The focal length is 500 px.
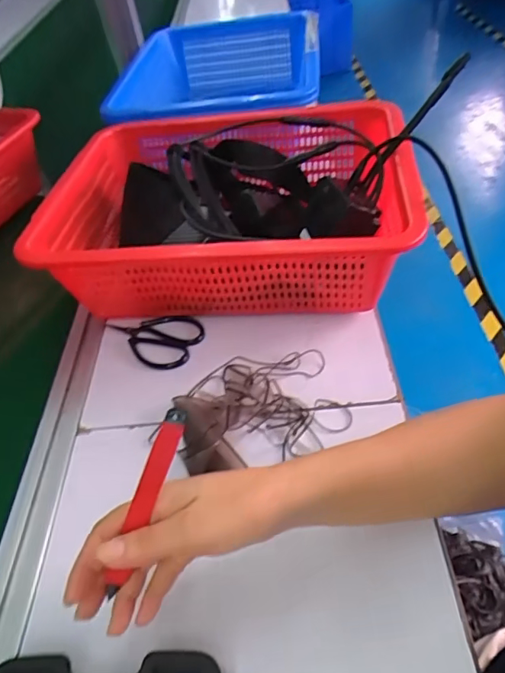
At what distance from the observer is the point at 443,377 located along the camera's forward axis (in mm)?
1290

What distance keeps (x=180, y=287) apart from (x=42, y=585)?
286mm

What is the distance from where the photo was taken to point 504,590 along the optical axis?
813mm

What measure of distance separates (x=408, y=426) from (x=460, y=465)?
41 mm

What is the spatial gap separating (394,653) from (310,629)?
0.186ft

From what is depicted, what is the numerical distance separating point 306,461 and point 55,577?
9.02 inches

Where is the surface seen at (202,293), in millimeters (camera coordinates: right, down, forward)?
(-51, -44, 511)

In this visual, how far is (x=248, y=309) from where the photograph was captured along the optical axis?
0.529 metres

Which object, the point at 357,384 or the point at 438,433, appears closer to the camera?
the point at 438,433

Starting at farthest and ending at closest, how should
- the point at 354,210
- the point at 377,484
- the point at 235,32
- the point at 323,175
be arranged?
the point at 235,32 > the point at 323,175 > the point at 354,210 > the point at 377,484

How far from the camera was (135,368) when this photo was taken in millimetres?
513

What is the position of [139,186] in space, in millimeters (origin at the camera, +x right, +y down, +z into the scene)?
(-129, -171, 573)

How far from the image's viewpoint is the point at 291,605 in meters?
0.354

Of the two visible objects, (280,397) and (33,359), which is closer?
(280,397)

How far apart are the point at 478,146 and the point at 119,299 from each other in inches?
78.11

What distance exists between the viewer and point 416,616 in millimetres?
342

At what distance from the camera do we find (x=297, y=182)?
0.652 m

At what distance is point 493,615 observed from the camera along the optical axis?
794 mm

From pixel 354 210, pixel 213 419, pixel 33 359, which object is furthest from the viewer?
pixel 33 359

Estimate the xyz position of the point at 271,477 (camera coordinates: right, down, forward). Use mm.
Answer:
(12, 86, 306)

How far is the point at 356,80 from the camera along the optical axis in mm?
2482

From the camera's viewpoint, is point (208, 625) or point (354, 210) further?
point (354, 210)

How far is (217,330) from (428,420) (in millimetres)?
256
